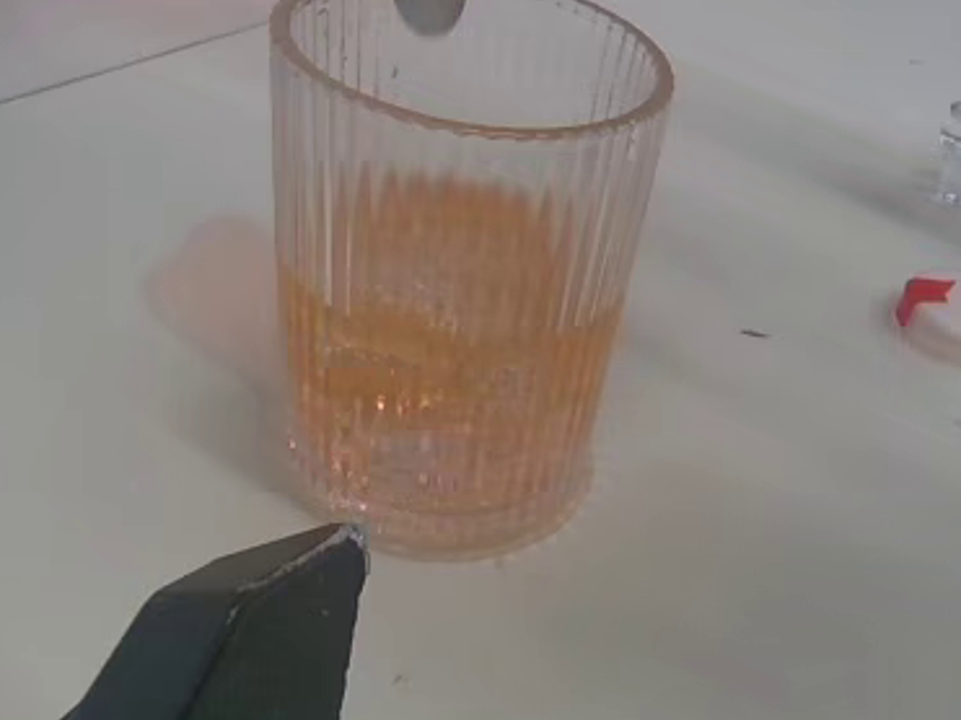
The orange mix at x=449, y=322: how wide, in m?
Approximately 0.062 meters.
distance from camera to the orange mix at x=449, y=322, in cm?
Roughly 17.7 centimeters.
